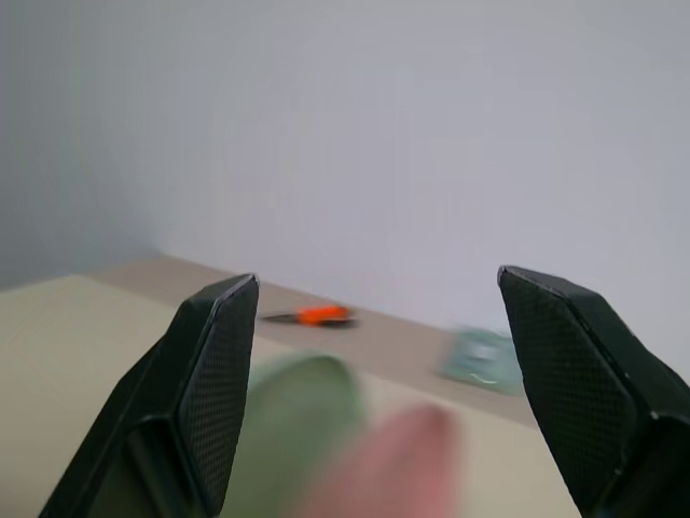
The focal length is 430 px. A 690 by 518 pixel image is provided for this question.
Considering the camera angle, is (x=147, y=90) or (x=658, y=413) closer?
(x=658, y=413)

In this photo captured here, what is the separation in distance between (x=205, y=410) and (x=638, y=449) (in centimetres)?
6.2

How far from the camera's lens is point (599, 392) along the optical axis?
0.06 meters

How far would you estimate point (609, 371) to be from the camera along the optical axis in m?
0.06

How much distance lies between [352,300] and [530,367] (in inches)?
27.41

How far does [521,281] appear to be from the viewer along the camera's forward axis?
8.9cm

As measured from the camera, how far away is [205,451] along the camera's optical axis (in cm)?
6.5

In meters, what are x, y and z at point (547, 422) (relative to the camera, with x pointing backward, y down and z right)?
(-0.079, 0.031, 0.039)

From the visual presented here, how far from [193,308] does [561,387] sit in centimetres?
6.5

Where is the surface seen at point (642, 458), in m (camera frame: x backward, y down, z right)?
(-0.058, 0.028, 0.042)

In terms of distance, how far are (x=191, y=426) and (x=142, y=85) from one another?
3.144ft

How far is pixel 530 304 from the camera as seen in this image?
0.09 metres

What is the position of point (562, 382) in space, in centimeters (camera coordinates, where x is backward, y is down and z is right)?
(-7.3, 2.1, 3.8)

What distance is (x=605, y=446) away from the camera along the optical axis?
0.206ft

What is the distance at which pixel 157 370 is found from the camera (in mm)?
61

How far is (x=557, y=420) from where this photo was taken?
0.07 m

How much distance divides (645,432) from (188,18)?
0.93 m

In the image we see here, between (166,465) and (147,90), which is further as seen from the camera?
(147,90)

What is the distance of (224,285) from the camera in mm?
86
